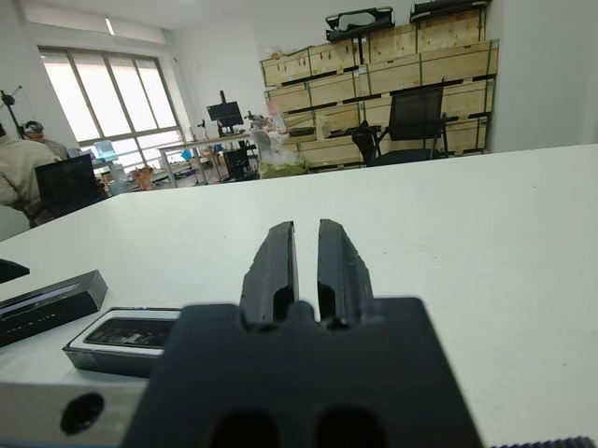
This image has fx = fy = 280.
Query: Are the camera and the surface at 132,27 separated by more than 200 centimeters? Answer in JSON.
Result: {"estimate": true}
Query: Give me the depth of the surface at 118,100. Measure in cm. Answer in JSON.
Result: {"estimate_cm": 394}
Query: I need to know which is nearer the camera, the surface at 218,107 or the surface at 385,136. Answer in JSON.
Result: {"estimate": "surface at 385,136"}
